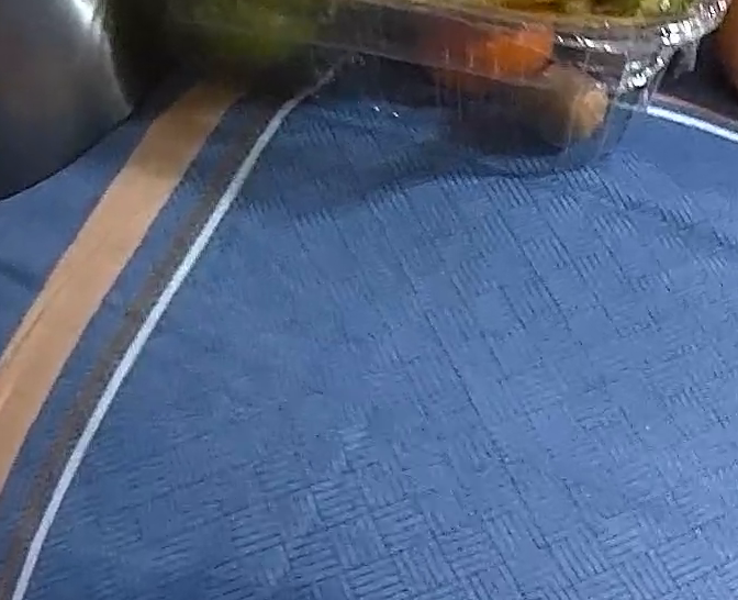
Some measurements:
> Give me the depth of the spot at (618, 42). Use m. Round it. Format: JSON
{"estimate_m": 0.15}
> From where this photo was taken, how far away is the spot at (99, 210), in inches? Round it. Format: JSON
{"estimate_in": 8}
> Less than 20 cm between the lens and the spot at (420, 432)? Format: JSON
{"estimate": true}
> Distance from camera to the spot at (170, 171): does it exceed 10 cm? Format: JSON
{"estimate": true}
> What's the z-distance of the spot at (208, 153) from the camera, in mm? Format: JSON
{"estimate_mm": 217}
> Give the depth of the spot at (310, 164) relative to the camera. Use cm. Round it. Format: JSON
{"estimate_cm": 21}
